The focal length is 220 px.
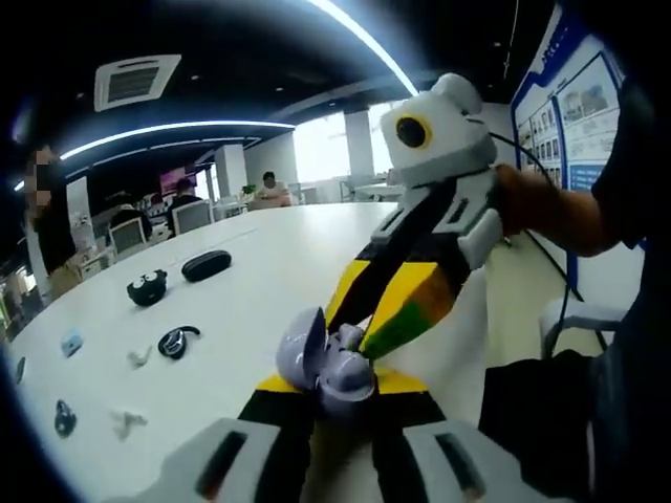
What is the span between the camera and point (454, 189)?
0.448 feet

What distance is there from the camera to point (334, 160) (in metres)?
4.796

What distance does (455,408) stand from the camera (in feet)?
0.289

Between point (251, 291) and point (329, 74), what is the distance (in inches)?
155.24

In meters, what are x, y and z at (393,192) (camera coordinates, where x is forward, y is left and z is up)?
(2.218, -0.560, 0.762)

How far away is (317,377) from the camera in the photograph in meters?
0.079

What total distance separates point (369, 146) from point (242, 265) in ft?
15.469

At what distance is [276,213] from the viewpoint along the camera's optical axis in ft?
2.893

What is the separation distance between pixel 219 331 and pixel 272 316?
0.053 m

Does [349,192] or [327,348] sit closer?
[327,348]

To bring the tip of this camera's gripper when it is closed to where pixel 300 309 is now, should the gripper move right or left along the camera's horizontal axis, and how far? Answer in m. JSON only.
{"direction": "left", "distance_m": 0.035}

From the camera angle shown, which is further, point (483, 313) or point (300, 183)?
point (300, 183)

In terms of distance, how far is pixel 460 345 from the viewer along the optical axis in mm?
131

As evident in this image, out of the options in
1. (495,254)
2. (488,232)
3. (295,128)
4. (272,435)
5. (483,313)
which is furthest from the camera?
(295,128)

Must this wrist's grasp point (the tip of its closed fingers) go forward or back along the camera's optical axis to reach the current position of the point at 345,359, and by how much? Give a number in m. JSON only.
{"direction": "back", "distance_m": 0.046}

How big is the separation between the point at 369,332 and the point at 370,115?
5072 millimetres

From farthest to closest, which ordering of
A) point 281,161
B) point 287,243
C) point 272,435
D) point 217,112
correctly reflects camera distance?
1. point 281,161
2. point 217,112
3. point 287,243
4. point 272,435

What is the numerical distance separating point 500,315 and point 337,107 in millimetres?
5075

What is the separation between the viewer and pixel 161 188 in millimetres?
2197

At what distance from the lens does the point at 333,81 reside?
114.42 inches

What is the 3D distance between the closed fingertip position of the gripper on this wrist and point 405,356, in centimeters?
4.7

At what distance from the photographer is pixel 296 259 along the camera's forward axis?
0.330 metres

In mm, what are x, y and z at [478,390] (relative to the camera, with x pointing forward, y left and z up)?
(94, -79, -72)

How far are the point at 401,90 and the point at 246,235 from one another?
14.813 feet

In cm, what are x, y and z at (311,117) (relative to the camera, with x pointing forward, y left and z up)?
(456.8, 71.2, 360.4)

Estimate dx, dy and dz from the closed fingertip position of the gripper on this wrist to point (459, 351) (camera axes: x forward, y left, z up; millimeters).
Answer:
(2, -83, -9)
